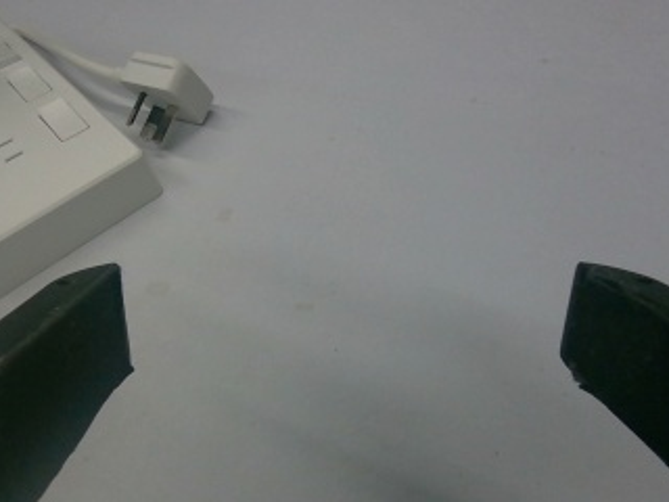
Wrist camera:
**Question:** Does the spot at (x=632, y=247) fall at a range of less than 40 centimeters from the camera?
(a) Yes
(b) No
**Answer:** a

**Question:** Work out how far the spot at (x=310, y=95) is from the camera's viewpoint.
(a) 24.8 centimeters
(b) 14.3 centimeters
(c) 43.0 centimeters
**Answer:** a

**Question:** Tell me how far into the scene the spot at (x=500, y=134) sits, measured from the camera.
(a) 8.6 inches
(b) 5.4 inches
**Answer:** a

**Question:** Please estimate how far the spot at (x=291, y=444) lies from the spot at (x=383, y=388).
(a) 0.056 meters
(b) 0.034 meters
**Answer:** b

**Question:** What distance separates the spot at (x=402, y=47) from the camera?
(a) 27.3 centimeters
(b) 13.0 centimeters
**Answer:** a

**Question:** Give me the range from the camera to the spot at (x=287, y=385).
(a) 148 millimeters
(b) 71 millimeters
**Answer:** a

